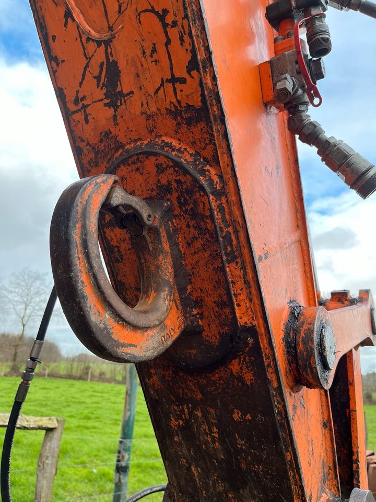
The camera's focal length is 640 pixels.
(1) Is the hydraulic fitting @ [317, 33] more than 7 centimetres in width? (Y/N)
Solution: N.
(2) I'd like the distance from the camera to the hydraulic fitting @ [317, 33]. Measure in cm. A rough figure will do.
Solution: 88 centimetres.
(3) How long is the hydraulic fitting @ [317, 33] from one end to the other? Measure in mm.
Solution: It measures roughly 70 millimetres.
